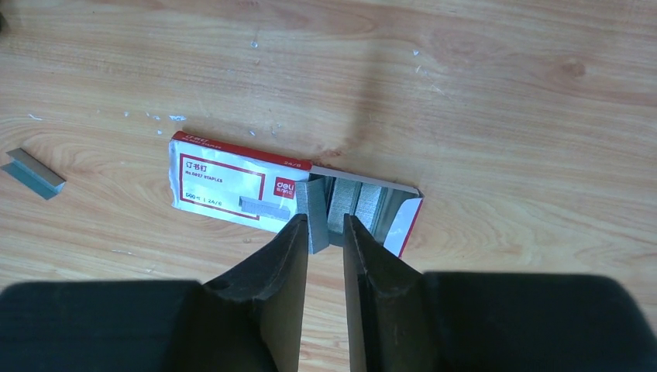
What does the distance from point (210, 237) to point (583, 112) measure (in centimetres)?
19.5

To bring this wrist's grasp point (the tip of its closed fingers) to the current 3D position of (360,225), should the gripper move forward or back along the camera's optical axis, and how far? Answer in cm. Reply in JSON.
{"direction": "back", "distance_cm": 2.2}

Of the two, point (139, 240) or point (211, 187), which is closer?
point (211, 187)

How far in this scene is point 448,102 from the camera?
145 mm

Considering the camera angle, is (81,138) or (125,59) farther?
(81,138)

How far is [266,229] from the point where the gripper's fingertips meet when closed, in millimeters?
34

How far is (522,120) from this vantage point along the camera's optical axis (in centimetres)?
14.5

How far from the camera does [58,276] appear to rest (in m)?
0.22

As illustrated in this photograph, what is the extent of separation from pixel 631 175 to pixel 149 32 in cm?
22.7

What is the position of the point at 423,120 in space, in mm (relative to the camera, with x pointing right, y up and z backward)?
(44, 29, -150)

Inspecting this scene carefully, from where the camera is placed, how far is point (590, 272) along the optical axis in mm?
173

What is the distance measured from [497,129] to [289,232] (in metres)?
0.10

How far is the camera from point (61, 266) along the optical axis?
219mm

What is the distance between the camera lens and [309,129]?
15.8 centimetres

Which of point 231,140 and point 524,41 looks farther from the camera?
point 231,140

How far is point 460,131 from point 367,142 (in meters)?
0.04

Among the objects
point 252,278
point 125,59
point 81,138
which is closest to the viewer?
point 252,278

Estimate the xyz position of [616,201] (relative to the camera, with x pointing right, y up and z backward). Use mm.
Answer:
(137, -8, -155)

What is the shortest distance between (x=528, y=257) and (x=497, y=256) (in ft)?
0.05

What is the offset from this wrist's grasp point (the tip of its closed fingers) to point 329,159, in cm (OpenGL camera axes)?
(0.8, 3.0, -1.4)

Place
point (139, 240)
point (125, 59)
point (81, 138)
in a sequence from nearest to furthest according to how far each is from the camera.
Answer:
1. point (125, 59)
2. point (81, 138)
3. point (139, 240)

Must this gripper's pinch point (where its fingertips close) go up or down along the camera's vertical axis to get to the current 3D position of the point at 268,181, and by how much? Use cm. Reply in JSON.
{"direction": "up", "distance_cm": 1.9}

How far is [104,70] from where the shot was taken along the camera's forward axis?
0.515 feet

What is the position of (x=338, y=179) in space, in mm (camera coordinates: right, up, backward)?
(6, 2, -159)

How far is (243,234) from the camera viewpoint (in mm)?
190

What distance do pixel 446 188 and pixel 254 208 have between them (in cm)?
9.5

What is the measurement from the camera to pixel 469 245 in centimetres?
17.5
